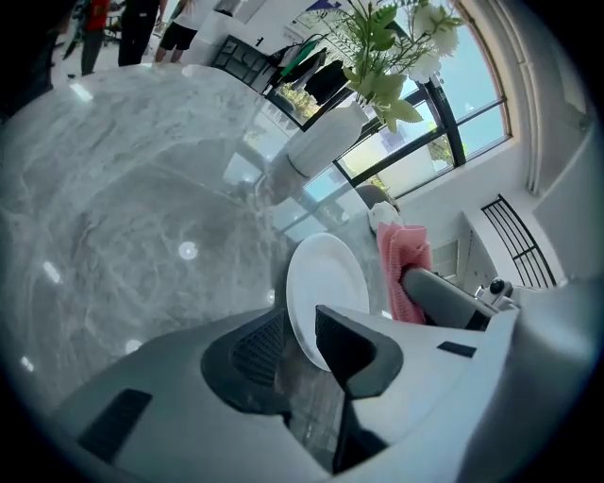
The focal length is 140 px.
So how far is the spot at [341, 140] from the spot at [337, 229]? (Unit: millimeters) No need to be exact.

137 mm.

What's the as-the-crow-flies distance from the spot at [263, 115] to the spot at [348, 132]? (Unit: millimeters) No need to be exact.

172 mm.

What's the distance from my viewpoint to the spot at [197, 131]? (Unit: millimeters) No need to be exact.

109 mm.

Between the spot at [341, 140] and the spot at [337, 229], which is at greater depth?

The spot at [337, 229].

whether the spot at [181, 171] is farther from the viewer than the spot at [263, 115]

No.

Compute the norm of the vector from the spot at [409, 165] to the spot at [181, 171]. (Unit: millimeters) No need to be exact.

3648 mm.

How far off is the spot at [409, 165] from whoever took this picture? (Unit: millimeters) No need to be exact.

2390 mm.

Where along the depth axis is the spot at [348, 132], counting from the camera? (Unit: millimeters) No need to be exact.

158 mm.

